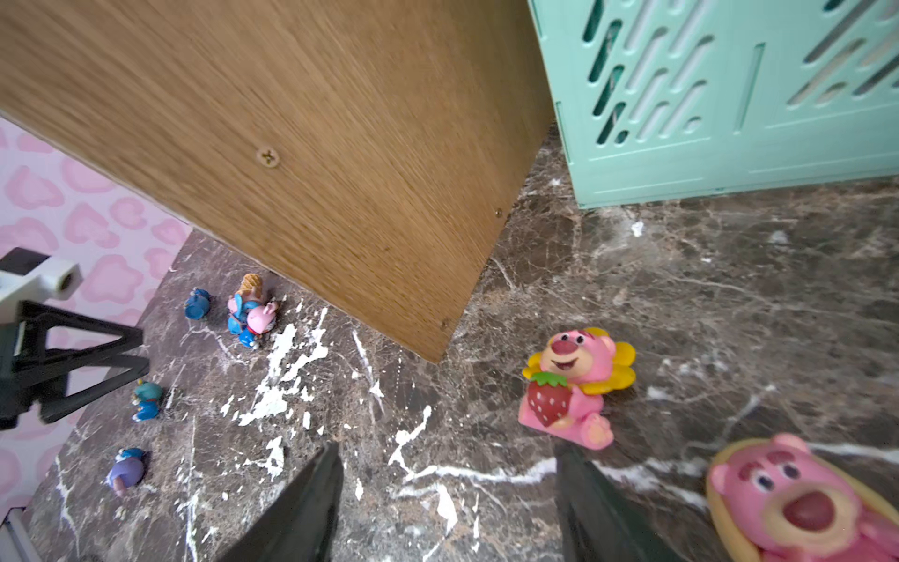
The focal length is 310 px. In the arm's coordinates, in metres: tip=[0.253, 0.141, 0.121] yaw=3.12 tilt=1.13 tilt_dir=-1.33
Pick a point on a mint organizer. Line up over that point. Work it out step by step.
Mint organizer: pixel (710, 96)
Where the gripper would land: (542, 486)
Offset right in the image ≈ 0.123 m
Offset up in the image ≈ 0.143 m
Image right, in the arm's axes = (cos(yaw), sin(yaw)) = (cos(3.12), sin(3.12)) = (-1.000, 0.022)
Image up, in the arm's axes = (-sin(yaw), cos(yaw)) = (-0.022, -1.000)
Move = offset right × image right + offset up × image up = 0.123 × (-1.000, 0.022) + 0.143 × (-0.022, -1.000) = (-0.126, -0.140) m
Goal = tip + move = (0.253, 0.141) + (-0.126, -0.140) = (0.127, 0.001) m
Length of the move = √((-0.126)² + (-0.140)²) = 0.188 m
Lined up before the move (within 0.02 m)? 0.188 ≥ 0.02, so no
